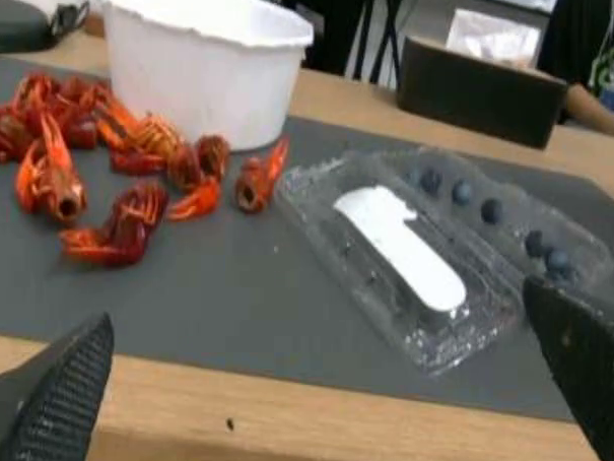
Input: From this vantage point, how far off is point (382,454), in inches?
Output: 9.7
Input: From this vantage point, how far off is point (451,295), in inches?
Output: 13.2
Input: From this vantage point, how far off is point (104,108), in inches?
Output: 18.4
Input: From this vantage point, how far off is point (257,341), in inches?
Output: 11.4
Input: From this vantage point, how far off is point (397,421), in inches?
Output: 10.5
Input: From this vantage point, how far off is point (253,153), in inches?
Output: 19.8
